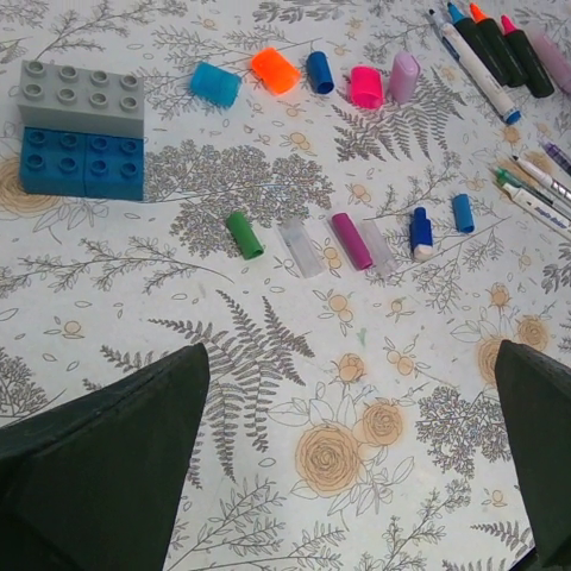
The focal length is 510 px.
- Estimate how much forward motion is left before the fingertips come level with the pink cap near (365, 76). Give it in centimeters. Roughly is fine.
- 32 centimeters or so.
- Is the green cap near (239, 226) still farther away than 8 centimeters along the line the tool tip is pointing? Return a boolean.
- True
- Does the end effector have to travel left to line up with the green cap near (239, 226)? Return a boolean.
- True
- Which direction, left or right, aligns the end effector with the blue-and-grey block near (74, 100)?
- Looks like left.
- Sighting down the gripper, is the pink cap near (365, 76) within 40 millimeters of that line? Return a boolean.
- False
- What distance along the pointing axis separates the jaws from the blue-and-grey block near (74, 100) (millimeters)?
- Something like 180 millimeters.
